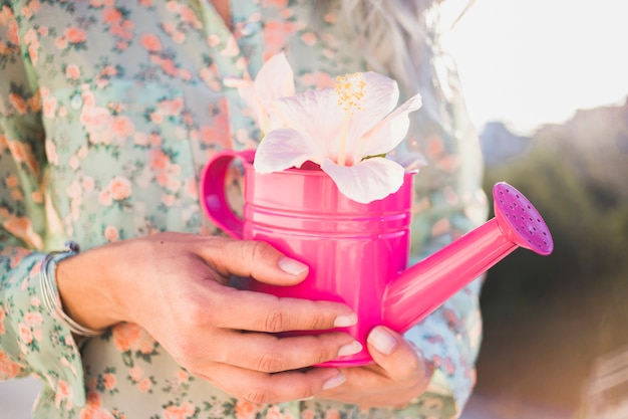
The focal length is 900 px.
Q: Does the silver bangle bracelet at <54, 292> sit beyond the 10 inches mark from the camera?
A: Yes.
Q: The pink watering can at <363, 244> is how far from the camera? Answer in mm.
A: 462 millimetres.
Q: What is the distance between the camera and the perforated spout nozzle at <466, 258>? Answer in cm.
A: 46.3 centimetres.
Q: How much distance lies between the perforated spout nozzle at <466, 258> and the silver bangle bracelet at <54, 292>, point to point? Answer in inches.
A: 9.9 inches.
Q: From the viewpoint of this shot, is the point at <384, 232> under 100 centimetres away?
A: Yes.
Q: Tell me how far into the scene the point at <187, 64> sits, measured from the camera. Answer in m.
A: 0.608 metres.
